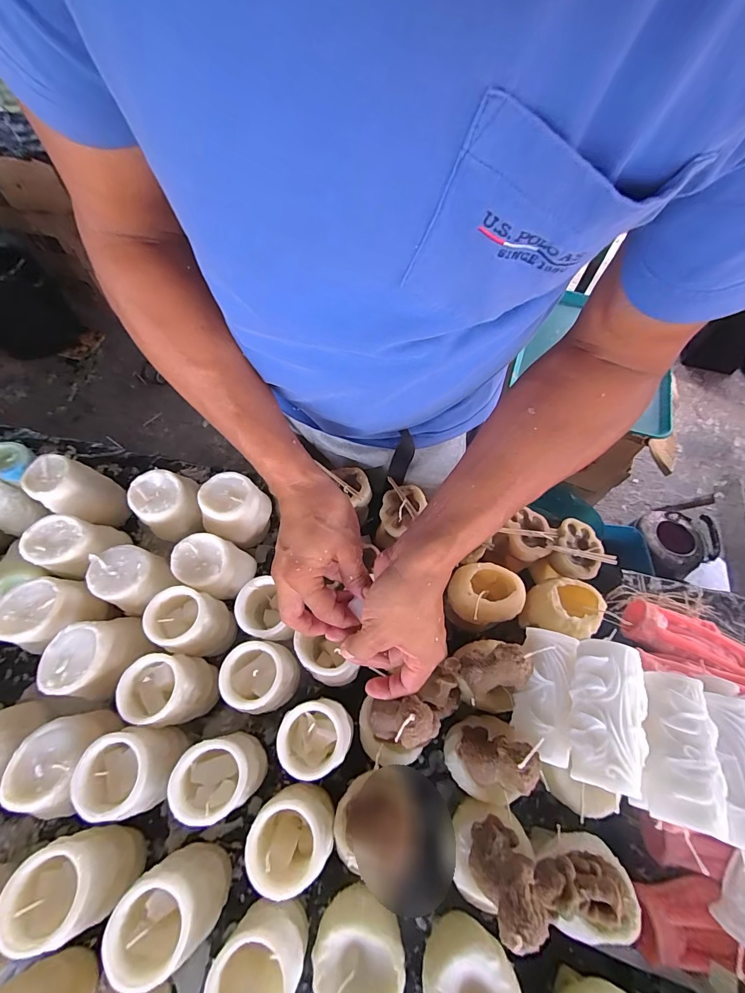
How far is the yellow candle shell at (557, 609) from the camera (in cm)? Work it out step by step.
Opposite edges: (526, 598), (604, 617)
True span ≈ 9.3 cm
Span in pixels = √((604 − 526)² + (617 − 598)²) = 80 px
Focal length ≈ 380 px
Depth = focal length × true span ÷ span in pixels = 380 × 9.3 ÷ 80 = 44.2 cm
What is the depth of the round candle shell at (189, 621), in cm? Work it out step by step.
Opposite edges: (141, 623), (235, 623)
True span ≈ 10.5 cm
Span in pixels = 235 − 141 = 94 px
Depth = focal length × true span ÷ span in pixels = 380 × 10.5 ÷ 94 = 42.4 cm
